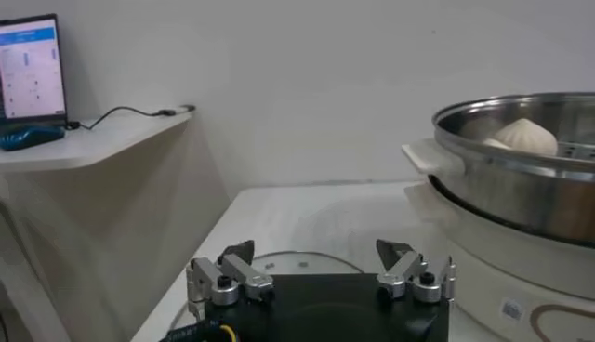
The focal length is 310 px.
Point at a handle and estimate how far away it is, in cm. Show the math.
Position in the image: (432, 161)
Opposite edges: (406, 157), (457, 157)
Span in the image = 457 - 406 = 51 px
Real span ~ 5.3 cm
Distance = focal length * real span / span in the image = 310 * 5.3 / 51 = 32.2 cm
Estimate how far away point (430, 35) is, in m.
0.603
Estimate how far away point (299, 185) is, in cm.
77.2
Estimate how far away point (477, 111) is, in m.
0.436
